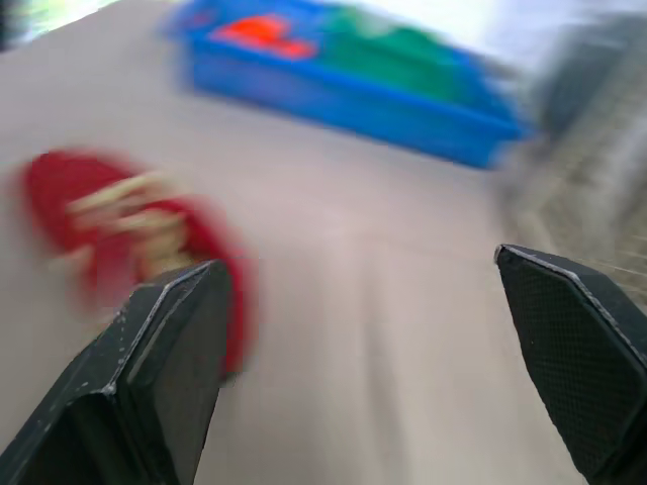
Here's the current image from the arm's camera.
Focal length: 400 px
| range to the red shoe @ (x=121, y=232) | 16 centimetres |
| distance between the spot at (x=371, y=328) and the red shoe @ (x=121, y=232) | 13 centimetres |
| the spot at (x=319, y=68)–the spot at (x=580, y=413) distance | 31 centimetres |
| distant one of the spot at (x=372, y=313), the spot at (x=319, y=68) | the spot at (x=319, y=68) |
| depth of the spot at (x=290, y=59) | 32 centimetres |
| the spot at (x=107, y=189) distance from lens | 18 centimetres |
